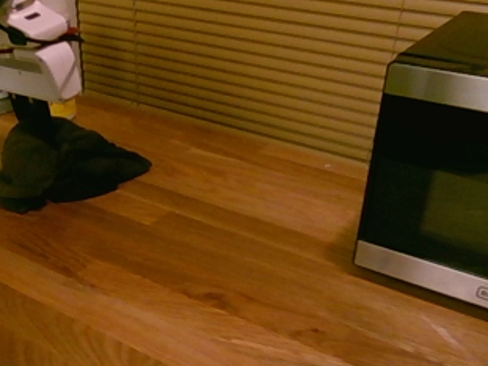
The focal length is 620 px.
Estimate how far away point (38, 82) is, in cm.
80.8
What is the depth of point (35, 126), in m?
0.882
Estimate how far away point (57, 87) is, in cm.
78.5
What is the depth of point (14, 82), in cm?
84.3
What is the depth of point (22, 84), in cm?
83.3
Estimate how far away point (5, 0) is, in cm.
69.9
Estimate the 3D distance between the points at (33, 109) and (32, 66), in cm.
7.3
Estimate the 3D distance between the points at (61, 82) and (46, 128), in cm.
11.8
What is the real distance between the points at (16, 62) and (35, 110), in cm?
7.1
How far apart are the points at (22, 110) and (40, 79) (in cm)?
9.3
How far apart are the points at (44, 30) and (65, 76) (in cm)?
6.0
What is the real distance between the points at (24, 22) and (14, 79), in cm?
9.5
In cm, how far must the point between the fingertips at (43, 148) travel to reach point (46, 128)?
4.1
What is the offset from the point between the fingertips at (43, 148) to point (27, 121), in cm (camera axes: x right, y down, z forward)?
-1.7, -3.4, -2.9
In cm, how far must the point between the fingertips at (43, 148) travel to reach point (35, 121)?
5.6
